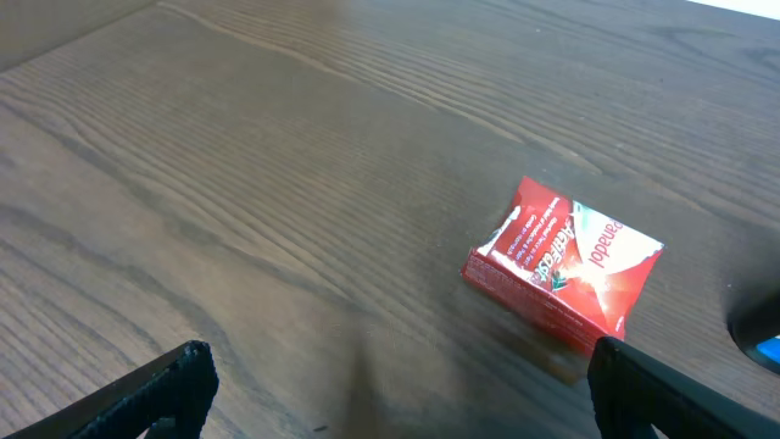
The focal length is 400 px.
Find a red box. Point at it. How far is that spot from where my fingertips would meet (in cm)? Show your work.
Where the fingertips would meet: pixel (388, 359), depth ≈ 9.5 cm
Red box: pixel (562, 264), depth ≈ 20.3 cm
Ahead = object depth − fingertip depth = 20.3 − 9.5 = 10.8 cm
Right of the fingertips ≈ 8.8 cm
Down from the fingertips ≈ -1.1 cm
Total distance = √(ahead² + right² + down²) = √(10.8² + 8.8² + (-1.1)²) = 14.0 cm
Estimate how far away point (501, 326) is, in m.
0.22
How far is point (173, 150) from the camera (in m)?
0.30
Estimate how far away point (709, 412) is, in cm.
6.0
